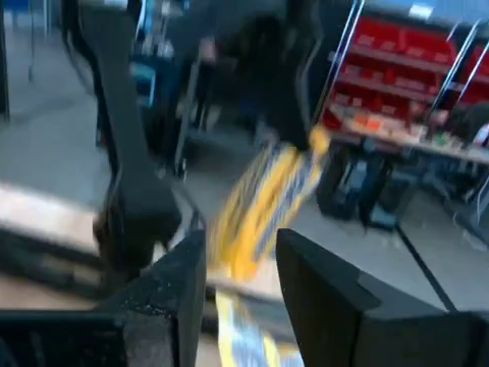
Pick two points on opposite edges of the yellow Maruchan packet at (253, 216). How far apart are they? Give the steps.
Real size: about 12.0 cm
Edge pixels: (218, 270), (315, 126)
Size in the image = sqrt((315 - 218)^2 + (270 - 126)^2) = 174 px
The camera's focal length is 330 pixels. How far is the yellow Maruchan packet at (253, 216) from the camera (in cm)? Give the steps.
Depth = focal length * real size / size in the image = 330 * 12.0 / 174 = 22.8 cm
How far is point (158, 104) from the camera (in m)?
2.418
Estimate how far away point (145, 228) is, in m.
0.345
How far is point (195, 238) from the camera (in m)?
0.097
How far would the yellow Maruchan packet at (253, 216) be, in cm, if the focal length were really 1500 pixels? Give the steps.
Depth = focal length * real size / size in the image = 1500 * 12.0 / 174 = 103.4 cm
